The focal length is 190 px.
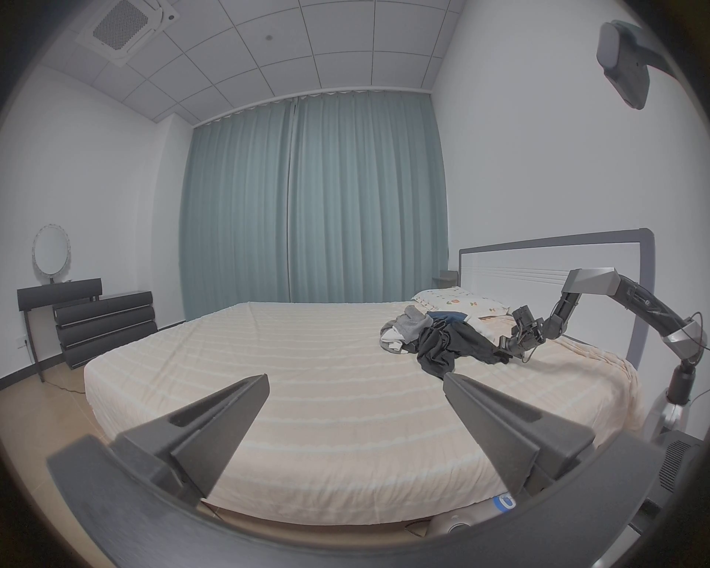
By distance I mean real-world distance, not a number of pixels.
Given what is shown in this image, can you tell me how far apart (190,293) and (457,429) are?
2.974 meters

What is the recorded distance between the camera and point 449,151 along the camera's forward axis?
160.5 cm

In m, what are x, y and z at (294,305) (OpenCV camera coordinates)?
(-0.512, 0.188, 1.583)

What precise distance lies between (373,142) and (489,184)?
132.9cm

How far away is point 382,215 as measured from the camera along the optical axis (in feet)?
6.211

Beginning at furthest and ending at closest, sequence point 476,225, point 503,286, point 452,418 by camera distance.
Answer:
point 476,225
point 503,286
point 452,418

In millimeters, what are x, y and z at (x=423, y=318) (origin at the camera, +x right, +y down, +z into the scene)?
(288, 147, 762)

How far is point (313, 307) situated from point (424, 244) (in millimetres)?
1288

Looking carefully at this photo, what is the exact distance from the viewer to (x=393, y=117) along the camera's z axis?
176.3cm

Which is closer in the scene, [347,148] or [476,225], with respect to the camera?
[476,225]

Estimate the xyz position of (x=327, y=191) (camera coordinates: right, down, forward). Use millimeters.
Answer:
(-283, -964, 1884)

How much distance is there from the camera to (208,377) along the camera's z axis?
1.554 feet

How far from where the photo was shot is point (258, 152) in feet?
6.088

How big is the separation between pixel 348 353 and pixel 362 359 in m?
0.067

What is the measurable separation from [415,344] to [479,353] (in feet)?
0.784

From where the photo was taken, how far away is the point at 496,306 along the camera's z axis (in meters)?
1.010

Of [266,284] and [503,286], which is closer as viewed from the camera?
[503,286]

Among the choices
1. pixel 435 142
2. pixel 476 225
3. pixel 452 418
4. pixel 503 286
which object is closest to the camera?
pixel 452 418

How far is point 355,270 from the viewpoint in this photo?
1960mm

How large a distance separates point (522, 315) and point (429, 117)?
97.22 inches

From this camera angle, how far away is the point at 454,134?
1.431 m

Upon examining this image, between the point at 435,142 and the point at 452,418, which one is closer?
the point at 452,418

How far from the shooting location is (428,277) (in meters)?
1.957
